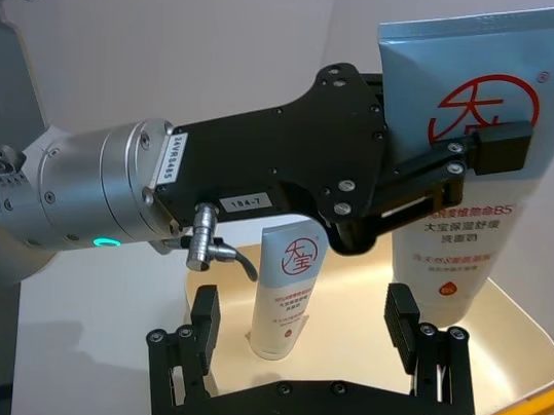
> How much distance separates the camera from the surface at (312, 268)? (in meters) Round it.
0.37
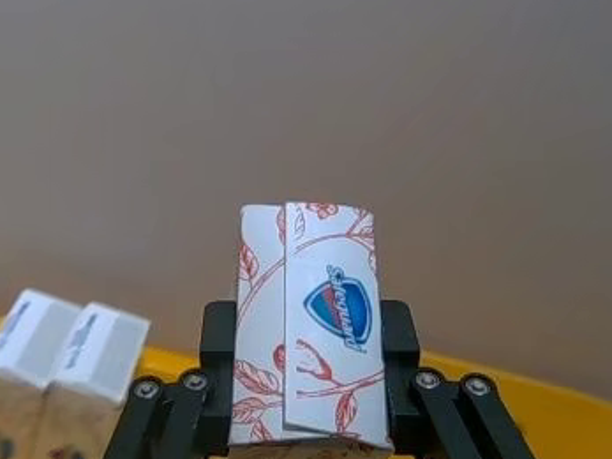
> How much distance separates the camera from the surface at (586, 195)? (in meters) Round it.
0.36
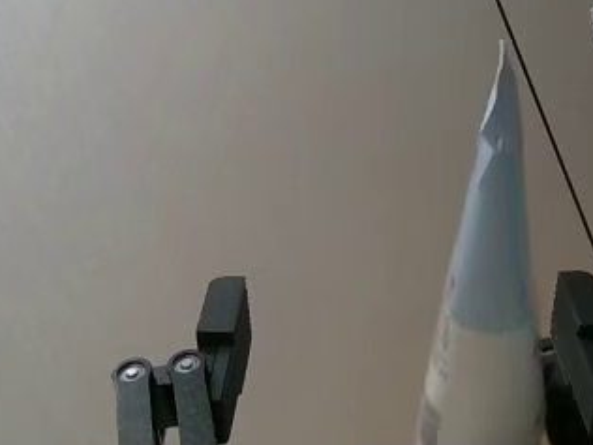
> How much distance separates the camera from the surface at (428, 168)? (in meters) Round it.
0.52
